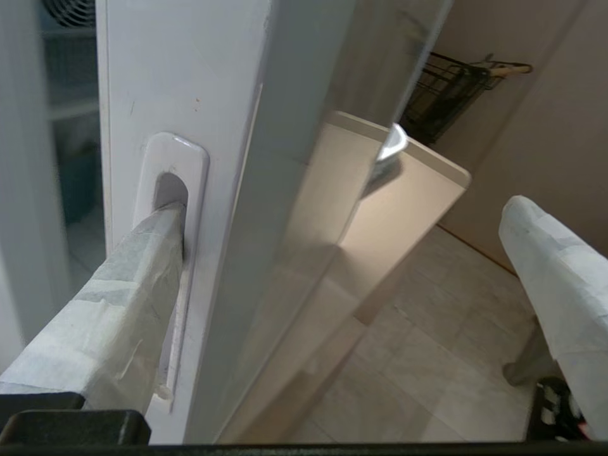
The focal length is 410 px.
camera range to pixel <489, 431>: 1.5 m
sensor-to-pixel <530, 173> distance: 1.7 m
pixel <513, 180> camera distance: 1.8 m
nearer of pixel <483, 336> and pixel <314, 334>: pixel <314, 334>
dist pixel <487, 246> to pixel <314, 334>: 1.7 m
pixel <403, 182> distance to camera: 0.8 m
pixel <487, 246> depth estimate: 2.0 m
